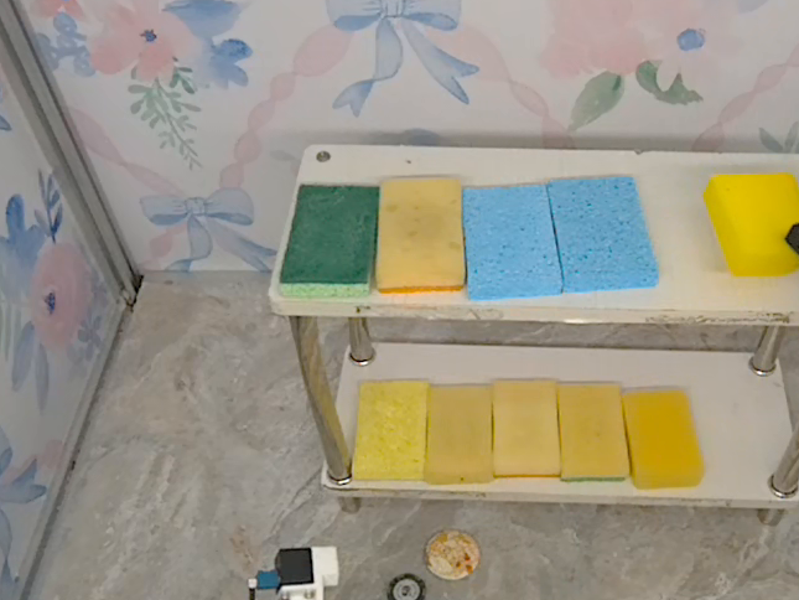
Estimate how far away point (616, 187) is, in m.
0.795
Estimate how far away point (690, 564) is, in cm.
97.4
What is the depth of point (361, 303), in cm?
73.1
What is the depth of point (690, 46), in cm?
101.9
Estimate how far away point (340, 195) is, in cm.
78.1
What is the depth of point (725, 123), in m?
1.091
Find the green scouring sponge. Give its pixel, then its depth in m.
(332, 236), 0.749 m
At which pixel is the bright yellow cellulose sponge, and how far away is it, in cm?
(393, 439), 97.6 cm
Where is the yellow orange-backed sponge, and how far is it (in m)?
(525, 446), 0.963 m
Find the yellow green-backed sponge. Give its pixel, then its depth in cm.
(590, 414), 98.9 cm
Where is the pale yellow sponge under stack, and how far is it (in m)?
(419, 247), 0.744 m
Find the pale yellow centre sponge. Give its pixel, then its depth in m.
(460, 419), 0.991 m
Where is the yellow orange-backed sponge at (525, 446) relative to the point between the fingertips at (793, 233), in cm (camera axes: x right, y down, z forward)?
-20.6, 18.5, 24.2
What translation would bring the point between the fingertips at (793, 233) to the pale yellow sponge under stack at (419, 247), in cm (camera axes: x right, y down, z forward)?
-29.4, 0.8, 2.2
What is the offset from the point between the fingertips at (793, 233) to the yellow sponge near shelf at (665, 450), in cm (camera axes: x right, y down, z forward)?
-6.0, 18.9, 24.2
